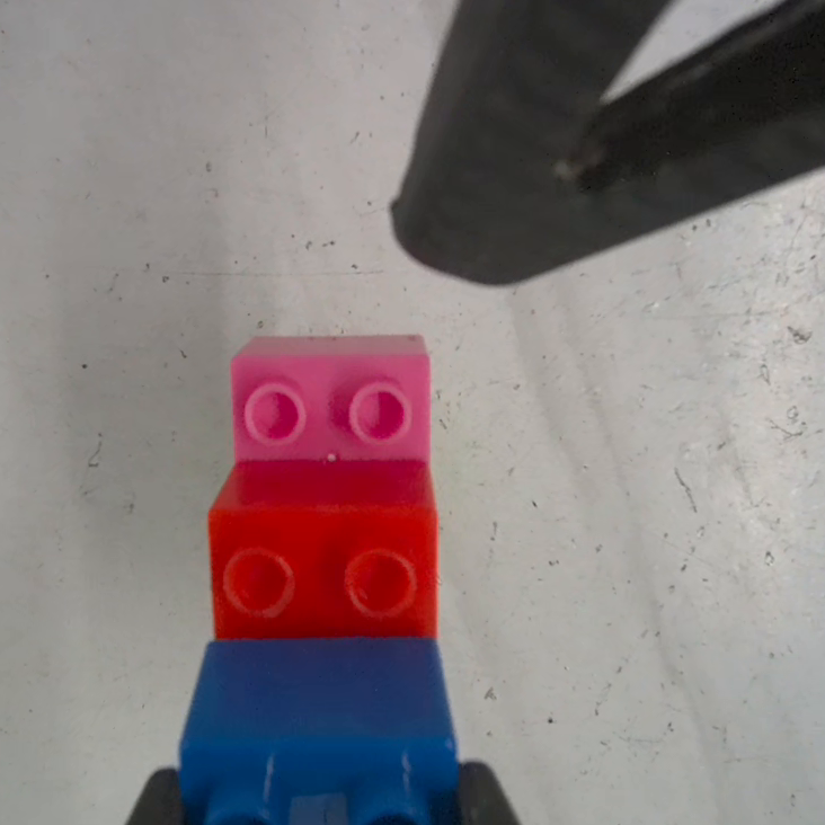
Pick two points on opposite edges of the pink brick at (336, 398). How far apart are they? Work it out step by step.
Actual size: about 2.8 cm
Edges: (233, 398), (429, 398)
Size in pixels = 429 - 233 = 196 px
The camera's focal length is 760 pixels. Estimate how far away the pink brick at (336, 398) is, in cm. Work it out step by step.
Depth = focal length * actual size / size in pixels = 760 * 2.8 / 196 = 10.9 cm
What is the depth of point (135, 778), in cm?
23.7
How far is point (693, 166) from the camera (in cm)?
6.0
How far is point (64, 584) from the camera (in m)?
0.22
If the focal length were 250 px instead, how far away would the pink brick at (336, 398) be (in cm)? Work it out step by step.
Depth = focal length * actual size / size in pixels = 250 * 2.8 / 196 = 3.6 cm
